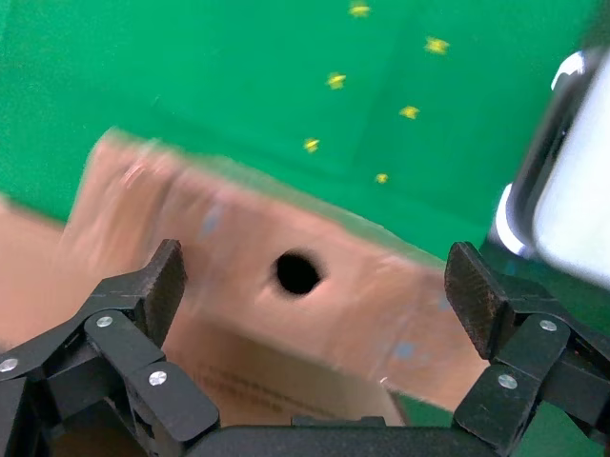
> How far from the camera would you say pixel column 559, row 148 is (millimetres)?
829 mm.
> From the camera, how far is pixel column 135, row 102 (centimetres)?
36.3 cm.
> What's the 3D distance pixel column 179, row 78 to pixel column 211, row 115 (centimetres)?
4.1 cm.
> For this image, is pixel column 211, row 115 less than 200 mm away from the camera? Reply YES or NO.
NO.
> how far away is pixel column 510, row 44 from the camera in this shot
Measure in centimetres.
39.5 cm.
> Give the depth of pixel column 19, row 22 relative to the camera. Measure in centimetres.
34.0 cm.
